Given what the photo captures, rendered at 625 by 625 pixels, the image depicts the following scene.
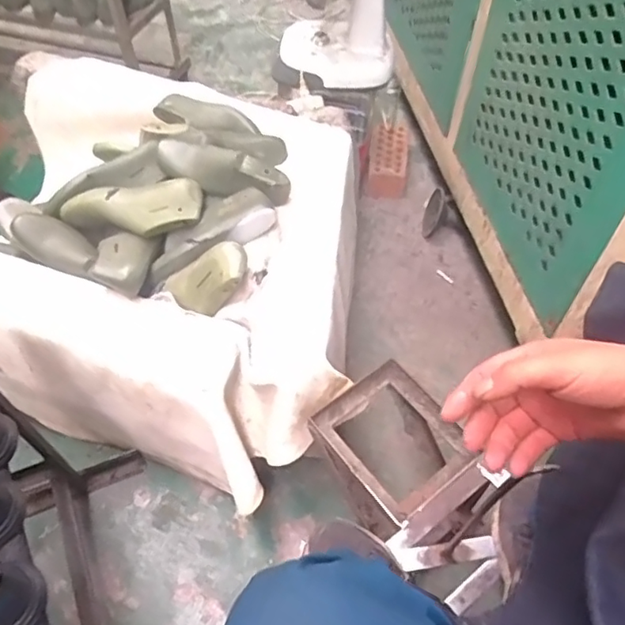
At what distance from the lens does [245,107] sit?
4.247ft

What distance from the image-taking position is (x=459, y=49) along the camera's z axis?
1.33 meters

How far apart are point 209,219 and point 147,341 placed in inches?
9.52

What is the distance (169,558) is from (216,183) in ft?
2.31

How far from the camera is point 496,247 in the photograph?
1255 mm

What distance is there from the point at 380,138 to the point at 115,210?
887 millimetres

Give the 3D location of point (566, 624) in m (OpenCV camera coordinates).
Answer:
(0.251, 0.308, 0.563)

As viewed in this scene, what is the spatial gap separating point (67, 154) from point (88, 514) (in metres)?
0.98

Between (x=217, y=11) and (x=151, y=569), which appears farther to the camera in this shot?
(x=217, y=11)

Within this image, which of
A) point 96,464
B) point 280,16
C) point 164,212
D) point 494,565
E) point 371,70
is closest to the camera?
point 494,565

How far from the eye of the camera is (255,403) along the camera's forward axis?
3.220 ft

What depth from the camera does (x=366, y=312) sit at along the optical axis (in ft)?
4.47

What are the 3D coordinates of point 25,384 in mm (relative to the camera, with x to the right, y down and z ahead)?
(-555, 138, 1103)

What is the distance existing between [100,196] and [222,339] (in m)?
0.36

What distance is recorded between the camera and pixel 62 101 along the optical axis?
4.849 ft

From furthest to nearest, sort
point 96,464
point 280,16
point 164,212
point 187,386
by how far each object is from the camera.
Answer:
point 280,16
point 96,464
point 164,212
point 187,386

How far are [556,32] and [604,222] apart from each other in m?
0.33

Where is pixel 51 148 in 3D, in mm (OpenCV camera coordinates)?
(-716, -450, 1563)

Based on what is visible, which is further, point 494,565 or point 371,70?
point 371,70

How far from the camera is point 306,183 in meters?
1.16

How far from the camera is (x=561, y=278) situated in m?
1.03

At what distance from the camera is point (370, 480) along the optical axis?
34.35 inches

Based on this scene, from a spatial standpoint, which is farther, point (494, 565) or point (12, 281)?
point (12, 281)
